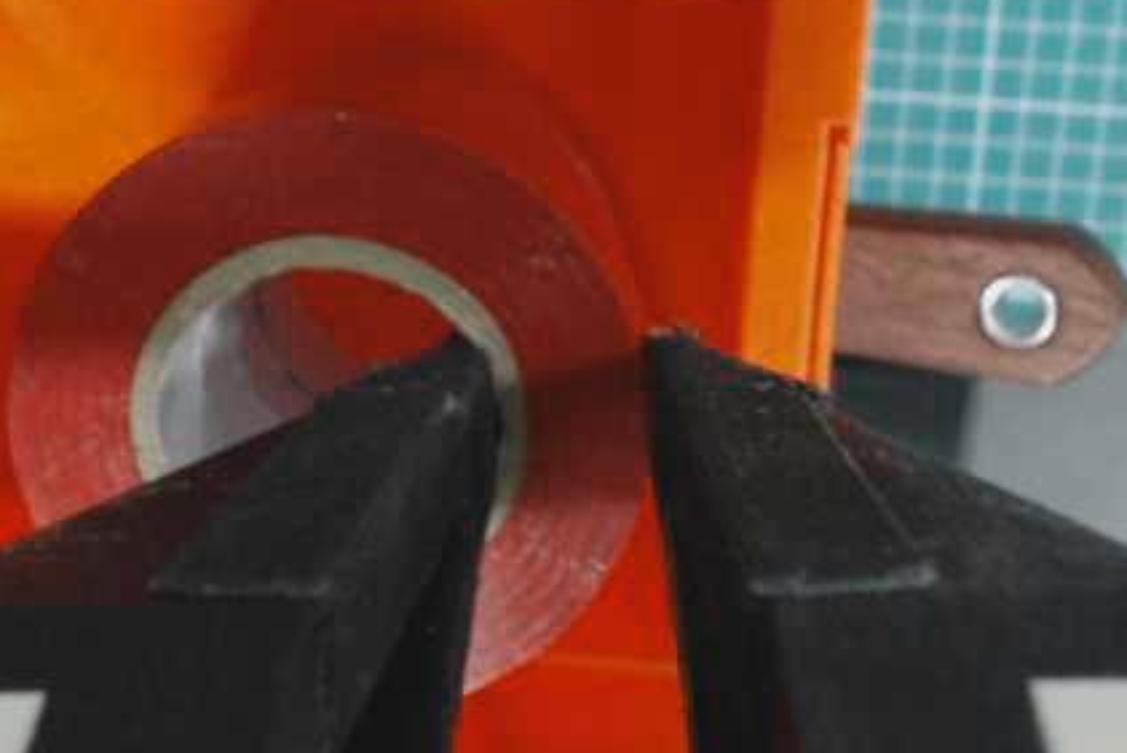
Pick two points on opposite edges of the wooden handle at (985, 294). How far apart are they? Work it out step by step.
Physical size ≈ 2.4 cm
Endpoints: (977, 373), (993, 219)
Size in pixels = √((993 − 977)² + (373 − 219)²) = 155 px
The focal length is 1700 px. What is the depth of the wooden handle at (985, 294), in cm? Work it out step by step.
Depth = focal length × physical size / size in pixels = 1700 × 2.4 / 155 = 26.3 cm
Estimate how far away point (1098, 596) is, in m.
0.092
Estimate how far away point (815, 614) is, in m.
0.085
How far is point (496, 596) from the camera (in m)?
0.156
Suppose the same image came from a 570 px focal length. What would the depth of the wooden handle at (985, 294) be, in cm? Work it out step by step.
Depth = focal length × physical size / size in pixels = 570 × 2.4 / 155 = 8.8 cm
